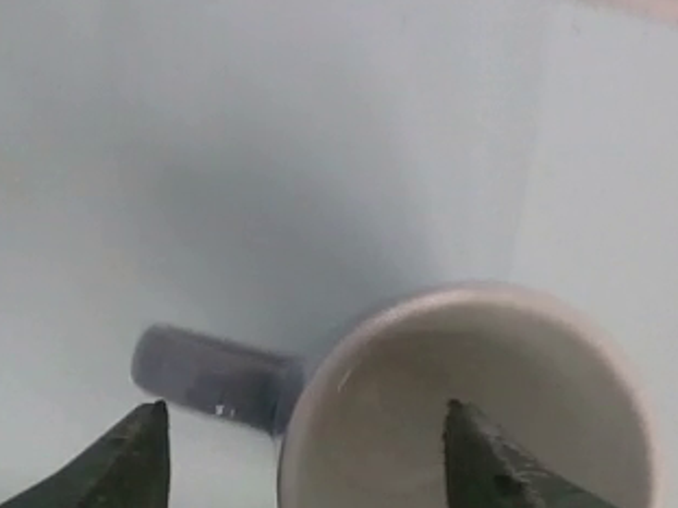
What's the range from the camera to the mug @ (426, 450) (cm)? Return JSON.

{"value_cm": 22.2}

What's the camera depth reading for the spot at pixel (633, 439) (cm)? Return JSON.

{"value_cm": 14.8}

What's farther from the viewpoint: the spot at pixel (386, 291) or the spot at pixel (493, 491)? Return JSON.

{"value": "spot at pixel (386, 291)"}

